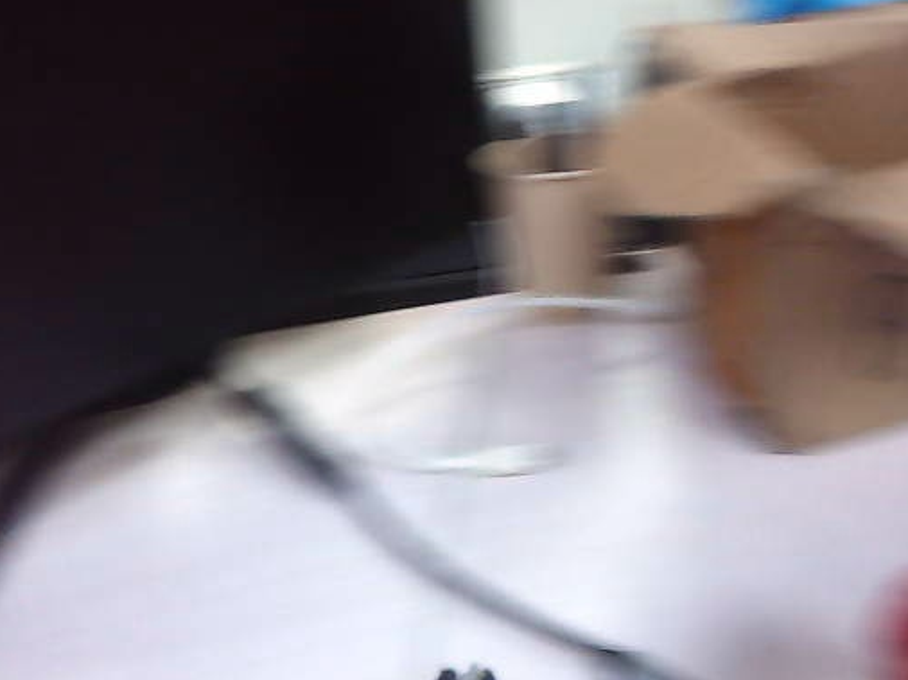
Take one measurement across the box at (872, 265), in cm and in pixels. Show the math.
True size ≈ 19.2 cm
Opposite edges: (848, 15), (888, 424)
Size in pixels = sqrt((888 - 848)^2 + (424 - 15)^2) = 411 px
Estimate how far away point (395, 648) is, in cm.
28.2
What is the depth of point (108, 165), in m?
0.32
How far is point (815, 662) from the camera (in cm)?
26.3
